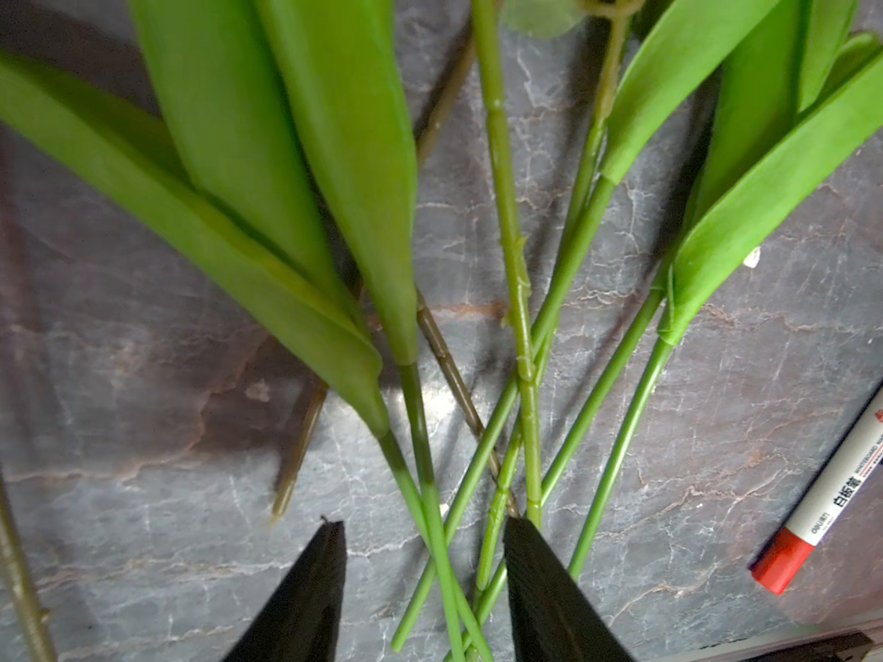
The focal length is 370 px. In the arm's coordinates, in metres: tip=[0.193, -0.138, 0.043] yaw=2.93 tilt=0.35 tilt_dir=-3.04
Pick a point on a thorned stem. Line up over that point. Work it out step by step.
Thorned stem: at (509, 229)
Spot straight below the gripper: (409, 495)
Gap right in the picture ≈ 0.027 m
Gap up in the picture ≈ 0.069 m
Picture right, in the arm's axes = (cos(yaw), sin(yaw)) = (cos(2.93), sin(2.93)) = (-0.978, 0.210)
Picture up, in the arm's axes = (-sin(yaw), cos(yaw)) = (-0.210, -0.978)
Move = gap right × picture right + gap up × picture up = 0.027 × (-0.978, 0.210) + 0.069 × (-0.210, -0.978) = (-0.041, -0.062) m
Target = tip + move = (0.193, -0.138) + (-0.041, -0.062) = (0.152, -0.200) m
Distance to move = √((-0.041)² + (-0.062)²) = 0.074 m
Already lined up (within 0.02 m)? 0.074 ≥ 0.02, so no
